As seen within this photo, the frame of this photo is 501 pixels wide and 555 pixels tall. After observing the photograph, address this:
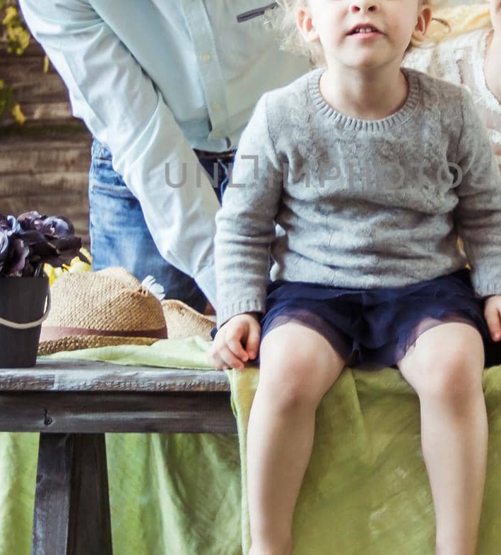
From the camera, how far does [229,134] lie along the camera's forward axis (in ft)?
7.10

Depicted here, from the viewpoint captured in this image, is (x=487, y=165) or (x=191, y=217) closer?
(x=487, y=165)

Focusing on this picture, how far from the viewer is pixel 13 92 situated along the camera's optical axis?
4.76m

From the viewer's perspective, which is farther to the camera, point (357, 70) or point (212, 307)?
point (212, 307)

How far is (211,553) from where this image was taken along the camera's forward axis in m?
1.79

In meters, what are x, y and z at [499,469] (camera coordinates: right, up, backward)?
(0.30, -0.23, -1.41)

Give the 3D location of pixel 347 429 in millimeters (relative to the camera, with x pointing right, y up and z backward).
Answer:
(116, -181, -1397)

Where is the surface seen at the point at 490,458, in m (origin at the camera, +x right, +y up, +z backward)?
(0.29, -0.22, -1.41)

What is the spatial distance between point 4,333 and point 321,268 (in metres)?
0.39

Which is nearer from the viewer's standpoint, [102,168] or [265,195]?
[265,195]

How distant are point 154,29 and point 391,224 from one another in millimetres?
818

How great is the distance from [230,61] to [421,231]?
78cm

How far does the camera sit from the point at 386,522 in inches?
56.7

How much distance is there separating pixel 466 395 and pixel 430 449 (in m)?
0.08

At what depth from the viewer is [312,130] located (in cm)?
144

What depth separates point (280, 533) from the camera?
1.38 m

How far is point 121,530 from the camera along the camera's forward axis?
1.90 metres

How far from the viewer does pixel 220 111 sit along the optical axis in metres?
2.11

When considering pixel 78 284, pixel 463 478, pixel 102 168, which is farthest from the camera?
pixel 102 168

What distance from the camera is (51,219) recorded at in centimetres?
152

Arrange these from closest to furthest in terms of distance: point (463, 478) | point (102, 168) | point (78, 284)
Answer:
1. point (463, 478)
2. point (78, 284)
3. point (102, 168)

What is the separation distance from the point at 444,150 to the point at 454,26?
1.82 ft

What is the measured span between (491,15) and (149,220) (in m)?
0.67
